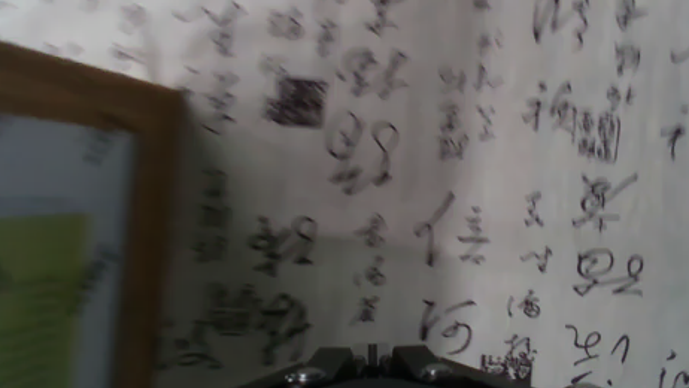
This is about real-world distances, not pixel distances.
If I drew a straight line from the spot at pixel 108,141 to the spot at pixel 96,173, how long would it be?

1.8 centimetres

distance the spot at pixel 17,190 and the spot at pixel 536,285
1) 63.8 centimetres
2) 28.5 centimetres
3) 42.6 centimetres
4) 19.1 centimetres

2

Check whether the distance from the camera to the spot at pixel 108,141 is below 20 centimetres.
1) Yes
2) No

2

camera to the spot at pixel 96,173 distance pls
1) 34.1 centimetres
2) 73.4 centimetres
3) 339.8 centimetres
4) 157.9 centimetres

1

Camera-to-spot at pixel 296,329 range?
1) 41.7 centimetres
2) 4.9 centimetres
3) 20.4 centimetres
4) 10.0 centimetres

1

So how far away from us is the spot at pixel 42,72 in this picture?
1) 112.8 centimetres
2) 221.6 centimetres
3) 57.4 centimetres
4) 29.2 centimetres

4

